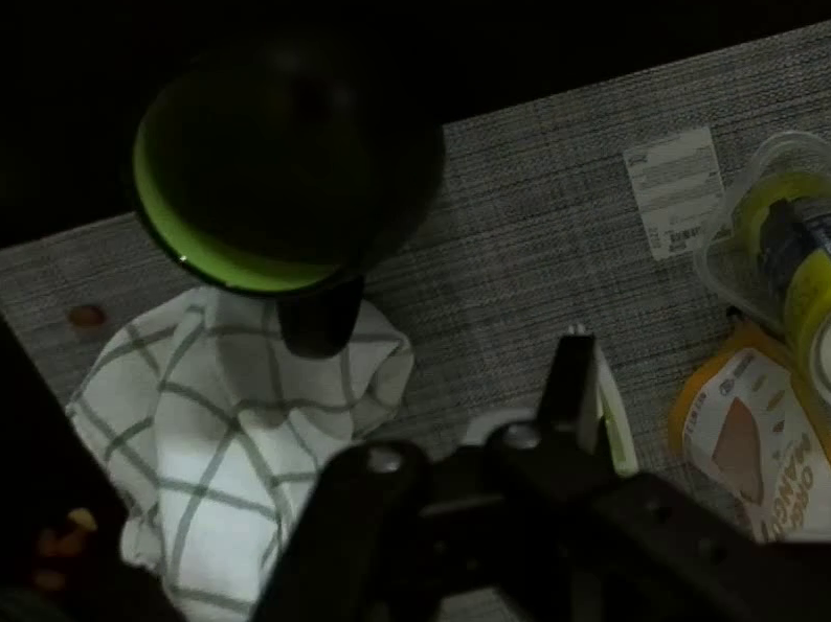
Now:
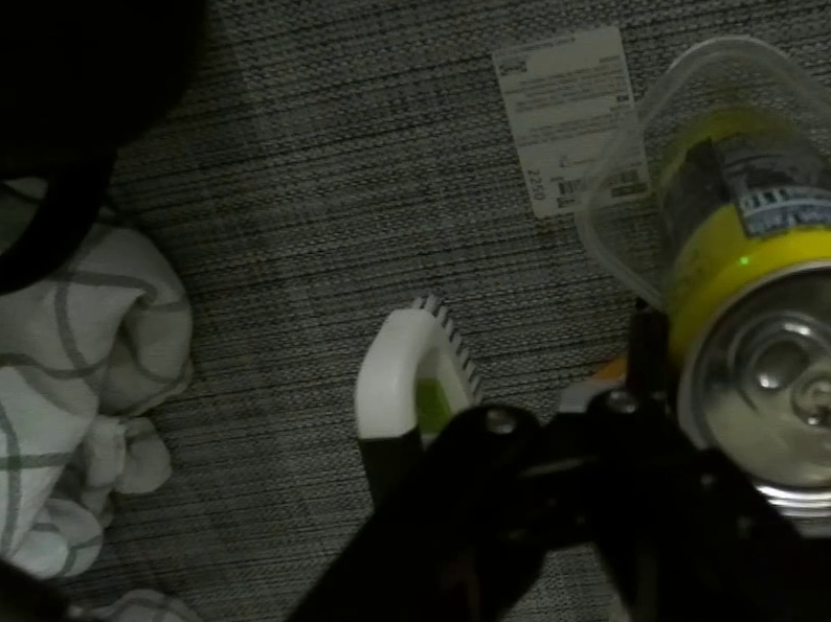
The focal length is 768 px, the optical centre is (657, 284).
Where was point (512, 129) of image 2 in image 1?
[637, 201]
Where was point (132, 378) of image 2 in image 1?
[369, 408]
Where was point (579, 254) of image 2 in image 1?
[684, 283]
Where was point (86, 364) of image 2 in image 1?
[354, 400]
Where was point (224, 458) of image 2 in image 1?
hidden
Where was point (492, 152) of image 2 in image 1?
[623, 218]
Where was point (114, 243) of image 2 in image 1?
[363, 311]
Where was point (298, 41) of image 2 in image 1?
[487, 156]
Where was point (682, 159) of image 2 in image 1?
[766, 214]
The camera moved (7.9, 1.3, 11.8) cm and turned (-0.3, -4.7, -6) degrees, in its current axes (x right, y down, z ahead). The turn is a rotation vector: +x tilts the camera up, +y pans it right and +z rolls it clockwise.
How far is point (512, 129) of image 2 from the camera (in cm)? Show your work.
In image 1: (637, 201)
Lens distortion: small
Corrected for the turn = (637, 201) rotated by (0.3, 4.7, 6) degrees = (709, 198)
Shift in x = 709 - 512 = 197 px
Pixels from centre = 709 - 657 = 52 px
Depth = (focal length * move right - pixels from centre * move ahead) / shift = (768 * 7.9 - 52 * 11.8) / 197 = (6067.2 - 613.6) / 197 = 5453.6 / 197 = 27.7 cm
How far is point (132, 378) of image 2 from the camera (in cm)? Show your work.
In image 1: (369, 408)
Lens distortion: small
Corrected for the turn = (369, 408) rotated by (0.3, 4.7, 6) degrees = (428, 374)
Shift in x = 428 - 132 = 296 px
Pixels from centre = 428 - 657 = -229 px
Depth = (focal length * move right - pixels from centre * move ahead) / shift = (768 * 7.9 - (-229) * 11.8) / 296 = (6067.2 - (-2702.2)) / 296 = 8769.4 / 296 = 29.6 cm
